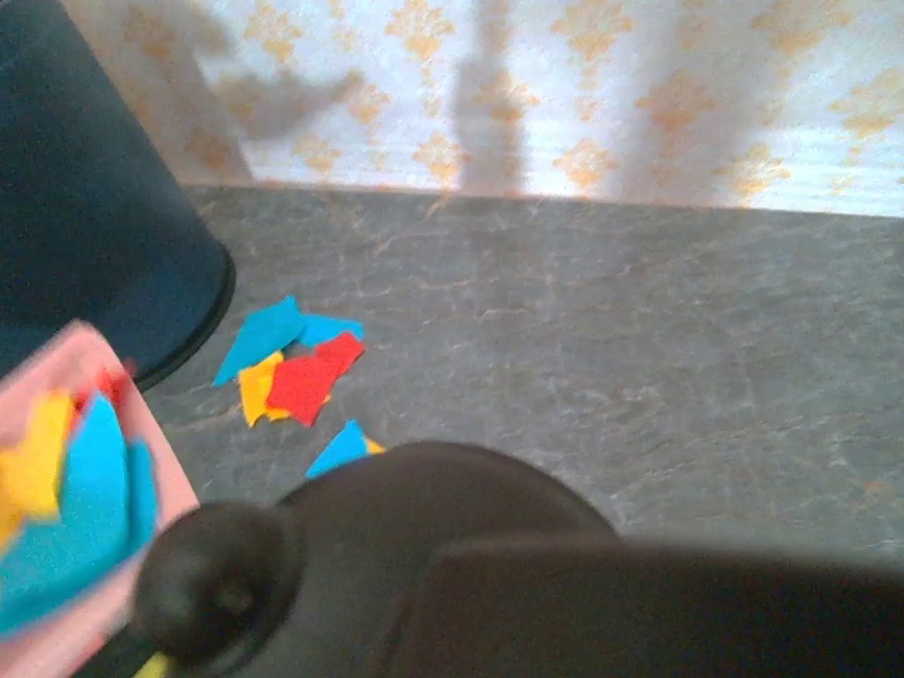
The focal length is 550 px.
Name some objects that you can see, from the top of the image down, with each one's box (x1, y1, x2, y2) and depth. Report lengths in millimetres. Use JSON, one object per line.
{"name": "dark blue trash bin", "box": [0, 0, 234, 386], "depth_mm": 383}
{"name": "blue paper scrap", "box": [213, 295, 305, 386], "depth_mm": 483}
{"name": "blue paper scrap", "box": [298, 315, 364, 347], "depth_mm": 477}
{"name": "red paper scrap", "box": [314, 332, 366, 376], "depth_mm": 458}
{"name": "yellow paper scrap", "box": [239, 352, 290, 428], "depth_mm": 448}
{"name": "red paper scrap", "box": [267, 356, 339, 428], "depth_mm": 441}
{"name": "red paper scrap", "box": [69, 366, 134, 434], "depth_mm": 234}
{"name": "yellow paper scrap", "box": [0, 391, 75, 520], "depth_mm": 222}
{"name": "blue paper scrap", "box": [0, 396, 130, 636], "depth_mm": 194}
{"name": "blue paper scrap", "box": [305, 420, 367, 479], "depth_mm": 400}
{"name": "blue paper scrap", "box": [124, 441, 158, 558], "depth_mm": 203}

